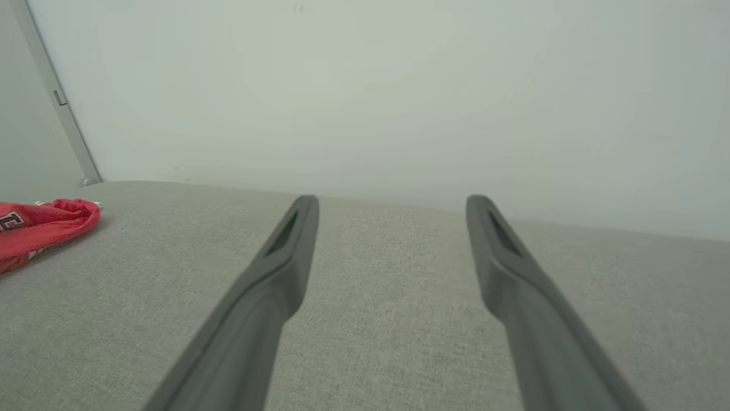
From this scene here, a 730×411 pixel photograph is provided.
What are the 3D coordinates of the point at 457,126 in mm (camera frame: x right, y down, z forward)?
(152, -131, 595)

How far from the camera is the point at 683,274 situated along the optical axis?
0.341 meters

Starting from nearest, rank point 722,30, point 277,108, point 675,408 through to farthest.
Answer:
point 675,408
point 722,30
point 277,108

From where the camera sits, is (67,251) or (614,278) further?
(67,251)

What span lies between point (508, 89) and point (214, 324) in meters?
0.569

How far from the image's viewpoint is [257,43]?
2.126 feet

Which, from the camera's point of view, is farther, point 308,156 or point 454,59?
point 308,156

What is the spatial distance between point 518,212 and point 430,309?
1.241 feet

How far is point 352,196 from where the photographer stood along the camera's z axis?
72.9cm

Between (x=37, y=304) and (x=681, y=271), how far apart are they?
639 millimetres

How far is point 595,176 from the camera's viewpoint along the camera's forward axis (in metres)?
0.557

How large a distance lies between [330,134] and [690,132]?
0.566 meters

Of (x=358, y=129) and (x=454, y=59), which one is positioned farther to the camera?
(x=358, y=129)

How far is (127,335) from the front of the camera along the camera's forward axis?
32.5 centimetres

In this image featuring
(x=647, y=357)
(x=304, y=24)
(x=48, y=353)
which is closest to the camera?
(x=647, y=357)

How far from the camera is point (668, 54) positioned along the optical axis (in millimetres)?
450

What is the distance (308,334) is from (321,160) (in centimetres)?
45.2

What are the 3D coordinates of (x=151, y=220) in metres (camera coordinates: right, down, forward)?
(-0.285, 0.019, 0.506)

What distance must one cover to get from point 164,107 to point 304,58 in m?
0.360

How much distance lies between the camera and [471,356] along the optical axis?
0.917ft

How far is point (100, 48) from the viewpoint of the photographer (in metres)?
0.774

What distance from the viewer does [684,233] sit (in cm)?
54.8

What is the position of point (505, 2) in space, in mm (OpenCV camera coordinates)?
(198, -286, 490)
